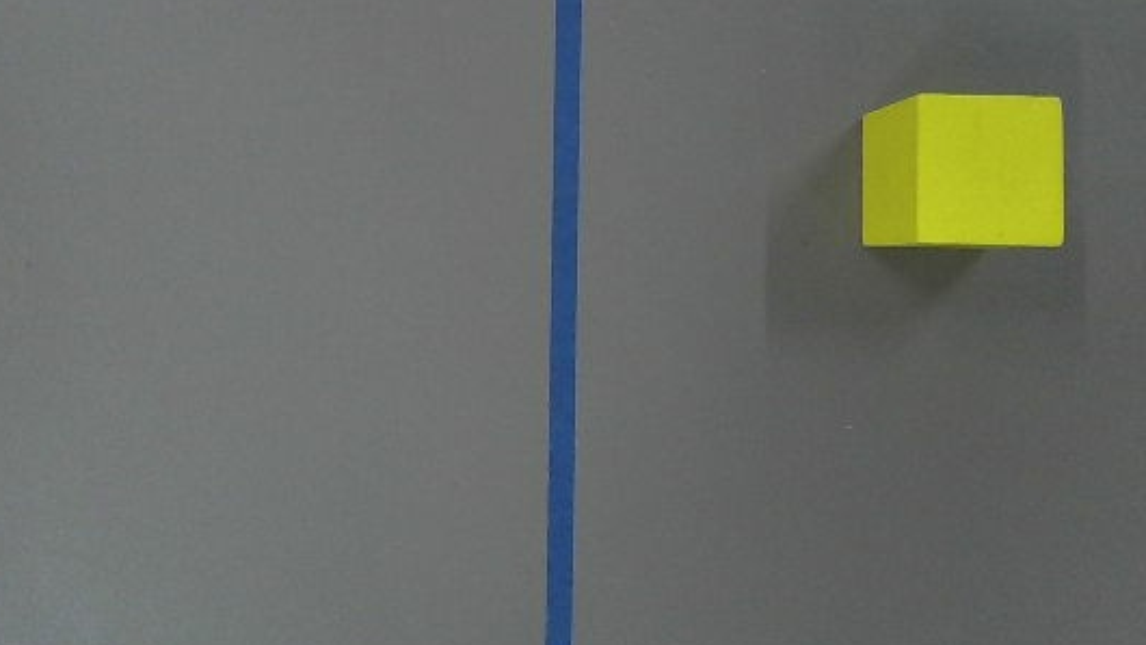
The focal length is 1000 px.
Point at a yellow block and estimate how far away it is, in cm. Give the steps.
Location: (961, 169)
Endpoints: (963, 96), (963, 245)
Size in the image = 245 - 96 = 149 px
Real size ≈ 5.0 cm
Distance from the camera = focal length * real size / size in the image = 1000 * 5.0 / 149 = 33.6 cm
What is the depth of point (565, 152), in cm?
38.5
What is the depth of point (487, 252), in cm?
38.4
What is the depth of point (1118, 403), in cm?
38.2
